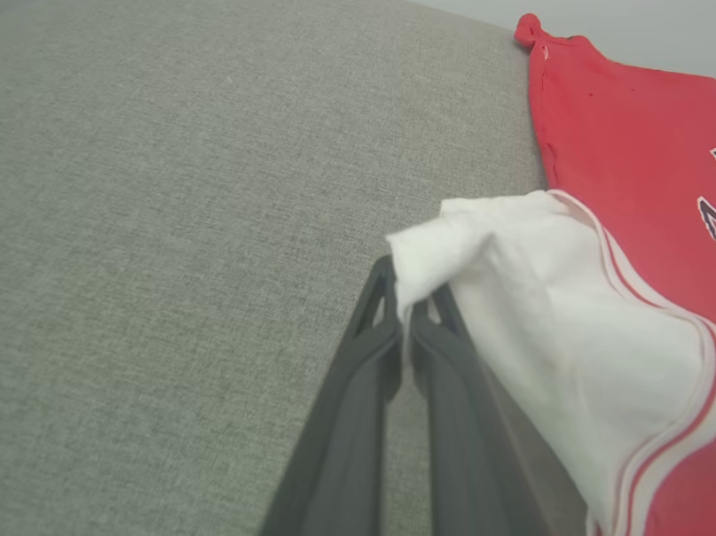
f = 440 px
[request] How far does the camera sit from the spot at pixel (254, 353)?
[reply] 0.174 metres
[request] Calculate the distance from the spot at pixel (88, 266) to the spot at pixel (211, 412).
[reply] 0.079 metres
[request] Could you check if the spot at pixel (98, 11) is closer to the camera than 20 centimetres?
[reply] no
